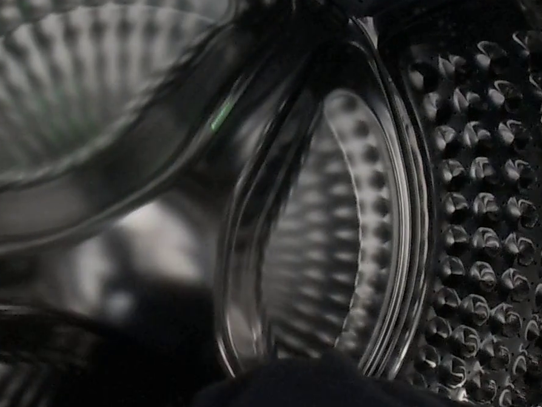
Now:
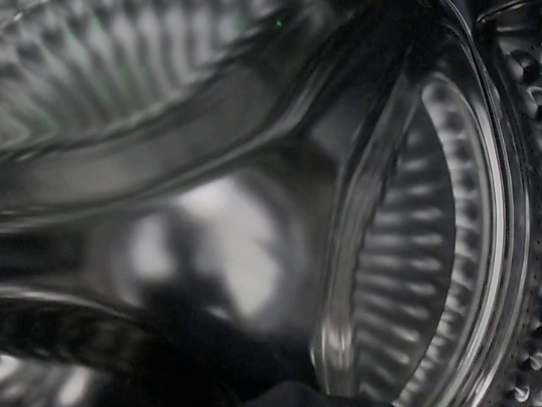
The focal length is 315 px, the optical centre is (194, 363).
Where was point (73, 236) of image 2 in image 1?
[27, 259]
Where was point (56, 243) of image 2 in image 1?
[11, 263]
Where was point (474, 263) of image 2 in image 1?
[388, 251]
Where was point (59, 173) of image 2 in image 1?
[12, 208]
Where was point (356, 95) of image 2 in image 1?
[259, 121]
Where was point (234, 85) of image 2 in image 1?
[152, 124]
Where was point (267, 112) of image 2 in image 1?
[180, 146]
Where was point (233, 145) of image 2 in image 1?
[158, 172]
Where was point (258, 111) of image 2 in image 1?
[172, 146]
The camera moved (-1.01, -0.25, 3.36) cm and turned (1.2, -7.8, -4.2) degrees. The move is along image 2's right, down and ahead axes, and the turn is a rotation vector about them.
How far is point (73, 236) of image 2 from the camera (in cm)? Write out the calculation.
Match in image 1: (27, 259)
Lens distortion: too large to triangulate
Depth by eye ≈ 12.2 cm
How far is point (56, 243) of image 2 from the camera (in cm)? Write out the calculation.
Match in image 1: (11, 263)
Lens distortion: too large to triangulate
Depth by eye ≈ 12.3 cm
